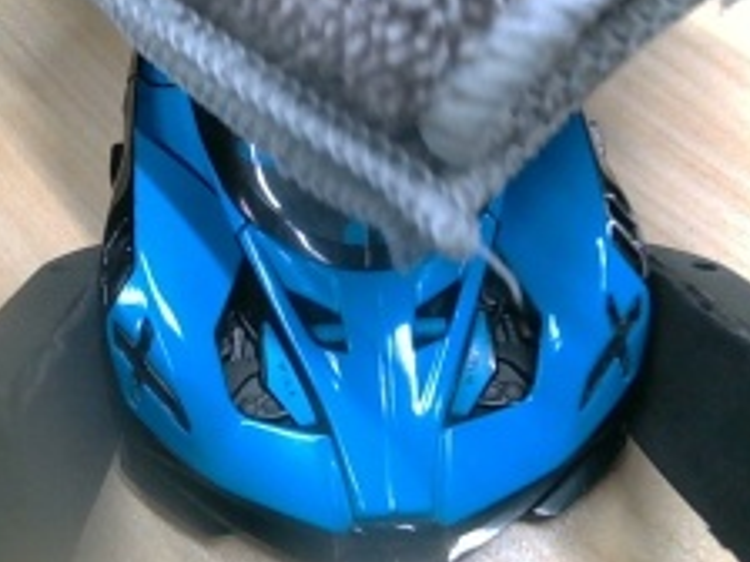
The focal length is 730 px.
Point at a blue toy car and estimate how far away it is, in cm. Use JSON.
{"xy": [369, 403], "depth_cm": 8.3}
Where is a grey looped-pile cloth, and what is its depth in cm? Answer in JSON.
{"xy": [390, 1], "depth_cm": 6.3}
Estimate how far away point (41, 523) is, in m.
0.07
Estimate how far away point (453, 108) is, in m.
0.06
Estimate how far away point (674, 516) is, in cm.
9.7
